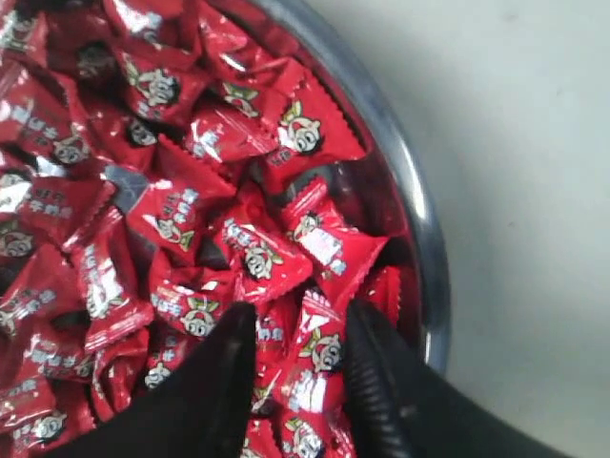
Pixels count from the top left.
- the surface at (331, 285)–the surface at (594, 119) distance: 101 millimeters.
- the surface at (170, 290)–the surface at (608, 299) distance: 152 millimeters.
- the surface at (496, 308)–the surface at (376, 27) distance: 107 millimeters.
